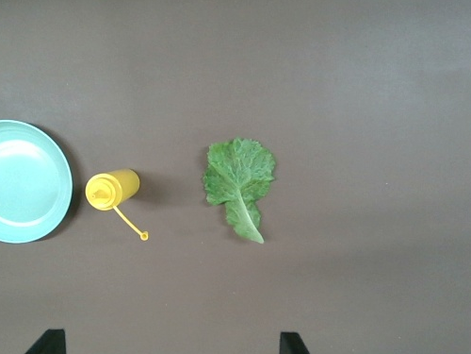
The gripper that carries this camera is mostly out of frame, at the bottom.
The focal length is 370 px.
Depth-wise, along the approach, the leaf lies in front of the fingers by 0.43 metres.
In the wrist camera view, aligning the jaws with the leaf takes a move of 0.08 metres to the right and 0.06 metres up.
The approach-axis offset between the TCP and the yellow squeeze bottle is 0.30 metres.
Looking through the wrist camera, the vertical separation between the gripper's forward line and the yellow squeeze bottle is 0.05 metres up.
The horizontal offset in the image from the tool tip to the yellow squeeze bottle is 0.10 metres to the left.
